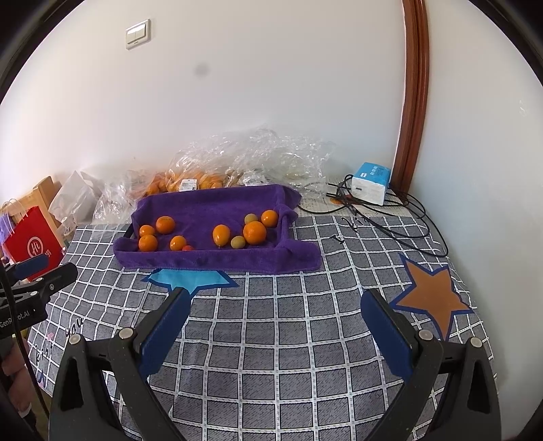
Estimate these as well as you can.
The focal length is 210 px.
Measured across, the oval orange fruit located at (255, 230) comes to 4.0 centimetres.
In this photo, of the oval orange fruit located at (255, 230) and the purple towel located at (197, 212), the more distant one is the purple towel.
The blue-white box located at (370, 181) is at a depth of 45.6 centimetres.
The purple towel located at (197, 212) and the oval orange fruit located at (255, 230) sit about 18.0 centimetres from each other.
